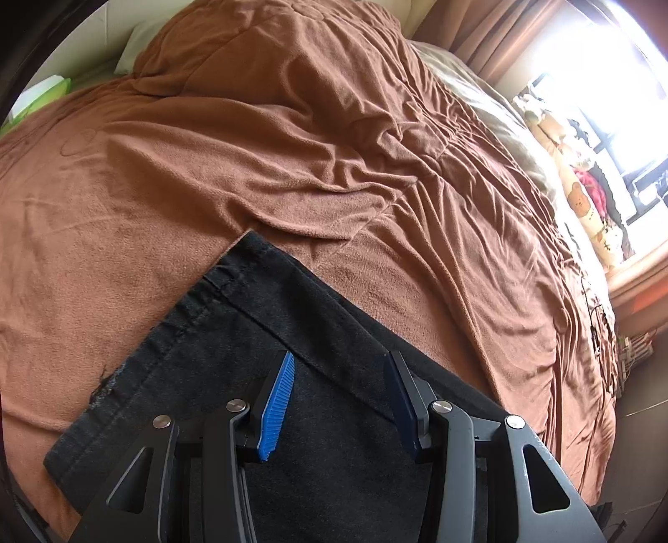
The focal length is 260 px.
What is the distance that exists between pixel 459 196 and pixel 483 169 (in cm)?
15.9

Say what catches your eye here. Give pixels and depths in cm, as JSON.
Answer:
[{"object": "brown blanket", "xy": [292, 167], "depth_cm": 23.7}]

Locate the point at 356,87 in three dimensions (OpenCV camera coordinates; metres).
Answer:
(0.028, -0.266, 0.261)

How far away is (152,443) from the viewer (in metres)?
0.051

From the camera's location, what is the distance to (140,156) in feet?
0.517

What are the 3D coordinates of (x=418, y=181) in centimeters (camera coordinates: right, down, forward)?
(11.0, -14.3, 31.0)

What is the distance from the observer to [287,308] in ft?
0.537

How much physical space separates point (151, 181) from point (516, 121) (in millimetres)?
1198

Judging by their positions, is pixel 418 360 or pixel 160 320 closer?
pixel 160 320

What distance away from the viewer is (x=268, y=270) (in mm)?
166

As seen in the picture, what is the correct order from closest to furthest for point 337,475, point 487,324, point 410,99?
point 337,475
point 487,324
point 410,99

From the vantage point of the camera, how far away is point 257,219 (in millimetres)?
189

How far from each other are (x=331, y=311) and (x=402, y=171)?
23.6cm

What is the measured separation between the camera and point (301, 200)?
223 mm

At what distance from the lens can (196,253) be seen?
0.536ft

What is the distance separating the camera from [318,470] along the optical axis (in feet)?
0.429

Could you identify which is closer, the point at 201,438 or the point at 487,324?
the point at 201,438

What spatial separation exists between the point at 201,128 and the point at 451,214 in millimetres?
320
